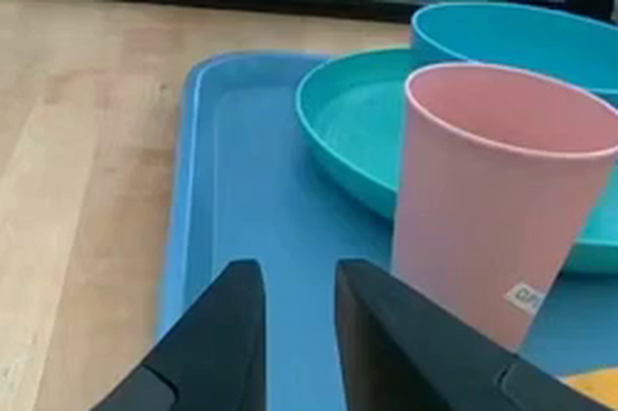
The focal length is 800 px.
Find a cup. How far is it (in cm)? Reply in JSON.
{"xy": [542, 173], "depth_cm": 27.1}
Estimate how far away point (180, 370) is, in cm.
7.3
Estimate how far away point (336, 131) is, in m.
0.504
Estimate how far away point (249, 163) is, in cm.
48.1
